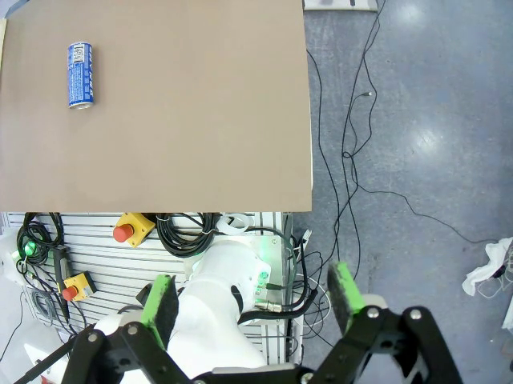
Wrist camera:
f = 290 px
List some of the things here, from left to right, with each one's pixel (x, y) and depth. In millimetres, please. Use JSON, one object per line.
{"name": "blue can", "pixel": [79, 58], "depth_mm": 438}
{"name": "white cloth", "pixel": [496, 252], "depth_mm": 1198}

